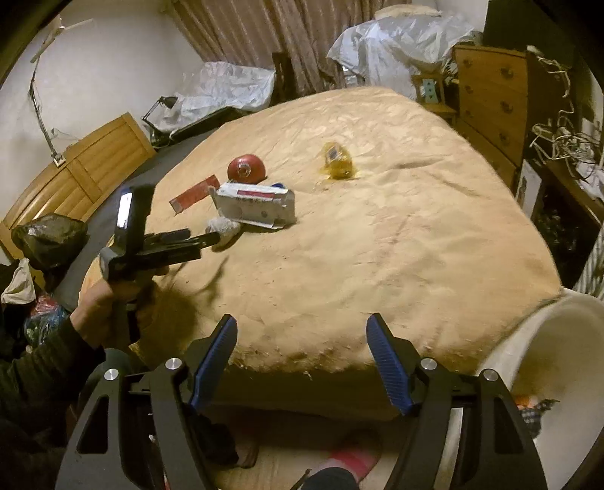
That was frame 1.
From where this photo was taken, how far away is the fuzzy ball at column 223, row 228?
Somewhere near 33.4 cm.
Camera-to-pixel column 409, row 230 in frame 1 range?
Roughly 25.0 cm.
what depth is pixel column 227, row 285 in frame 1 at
The depth is 28.4 cm.
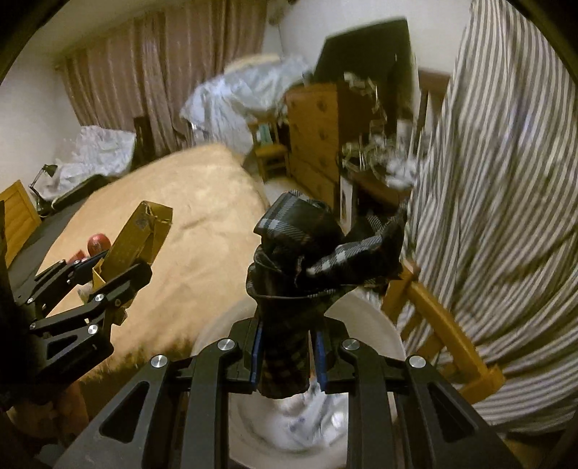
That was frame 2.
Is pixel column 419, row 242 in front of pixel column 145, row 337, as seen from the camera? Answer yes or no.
no
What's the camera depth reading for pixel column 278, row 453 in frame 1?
Maybe 48.1 cm.
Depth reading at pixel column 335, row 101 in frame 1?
About 87.4 cm.
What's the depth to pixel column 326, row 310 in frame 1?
The camera is 22.1 cm from pixel column 326, row 310 in frame 1.
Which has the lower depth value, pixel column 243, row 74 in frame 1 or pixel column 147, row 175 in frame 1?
Pixel column 147, row 175 in frame 1 is closer to the camera.
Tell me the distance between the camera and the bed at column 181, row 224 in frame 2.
Close to 51.8 cm.
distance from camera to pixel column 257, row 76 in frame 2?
Pixel column 257, row 76 in frame 2 sits about 162.3 cm away.
